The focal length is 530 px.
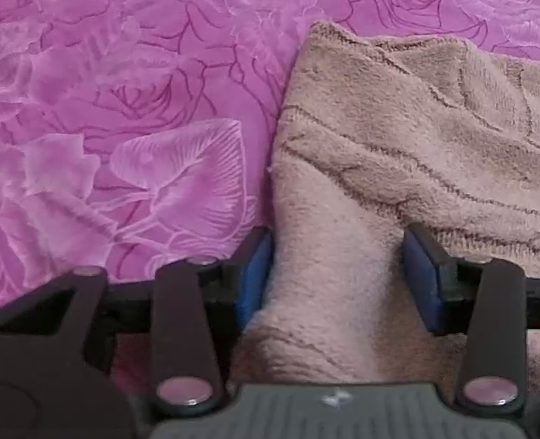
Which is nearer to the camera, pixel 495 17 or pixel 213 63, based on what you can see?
pixel 213 63

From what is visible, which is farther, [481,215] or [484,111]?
[484,111]

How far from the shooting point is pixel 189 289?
95mm

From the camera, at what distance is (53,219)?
153 millimetres

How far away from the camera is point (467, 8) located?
0.282 m

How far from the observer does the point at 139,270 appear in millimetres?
138

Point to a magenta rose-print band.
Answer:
(120, 32)

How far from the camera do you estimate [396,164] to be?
0.521 ft

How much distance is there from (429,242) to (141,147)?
0.336ft

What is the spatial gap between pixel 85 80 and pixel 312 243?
0.442ft

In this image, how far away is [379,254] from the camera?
14.0 cm

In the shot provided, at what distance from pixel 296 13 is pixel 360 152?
109mm

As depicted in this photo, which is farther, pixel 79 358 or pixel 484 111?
pixel 484 111

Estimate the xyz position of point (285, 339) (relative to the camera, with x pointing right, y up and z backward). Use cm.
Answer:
(0.3, -2.5, -10.8)

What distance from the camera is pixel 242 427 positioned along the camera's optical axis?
0.061 metres

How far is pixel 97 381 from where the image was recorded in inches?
2.64

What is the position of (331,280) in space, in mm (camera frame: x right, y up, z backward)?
(15, -15, -128)

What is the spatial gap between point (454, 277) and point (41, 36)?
0.225 m
